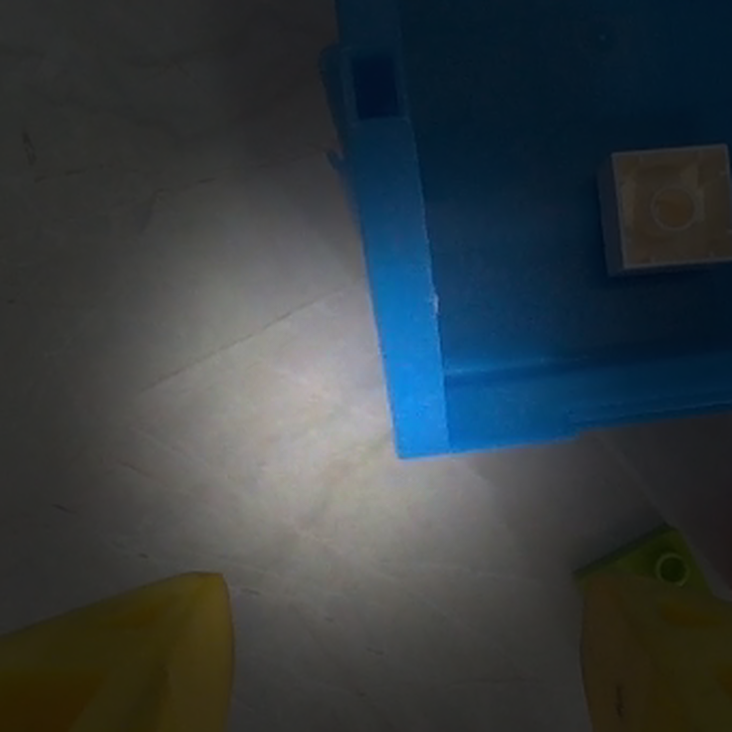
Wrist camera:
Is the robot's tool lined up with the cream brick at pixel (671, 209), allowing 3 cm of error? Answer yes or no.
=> no
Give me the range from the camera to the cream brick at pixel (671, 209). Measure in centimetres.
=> approximately 22.6 cm
